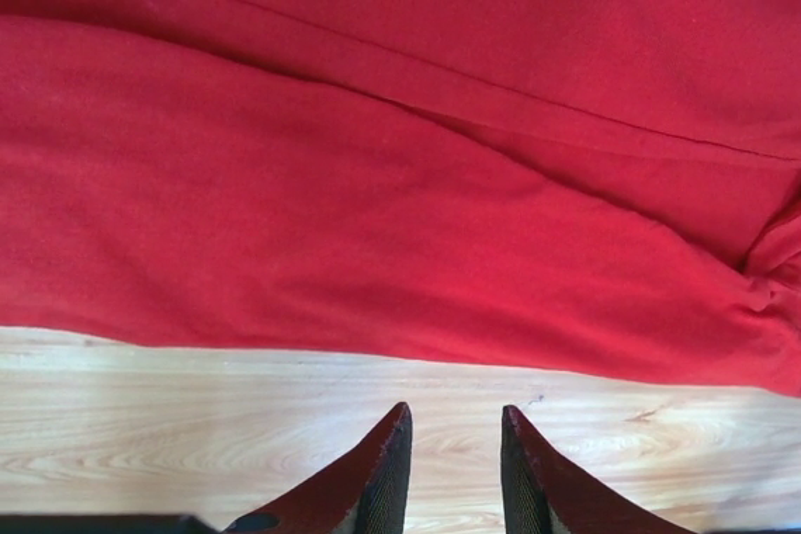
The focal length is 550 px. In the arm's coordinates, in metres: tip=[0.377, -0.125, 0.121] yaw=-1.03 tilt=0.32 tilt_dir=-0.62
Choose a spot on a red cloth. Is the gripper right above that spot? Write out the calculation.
Red cloth: pixel (633, 190)
Spot straight below the gripper: (382, 225)
Error right in the image ~ 0.114 m
Error up in the image ~ 0.000 m
Image right, in the arm's axes = (cos(yaw), sin(yaw)) = (cos(-1.03), sin(-1.03)) = (0.515, -0.857)
Image up, in the arm's axes = (-sin(yaw), cos(yaw)) = (0.857, 0.515)
Move = error right * image right + error up * image up = 0.114 * (0.515, -0.857) + 0.000 * (0.857, 0.515) = (0.059, -0.098) m
New position = tip + move = (0.377, -0.125) + (0.059, -0.098) = (0.436, -0.223) m
Distance to move = sqrt(0.059**2 + (-0.098)**2) = 0.114 m
Lined up (within 0.02 m)? 0.114 >= 0.02, so no
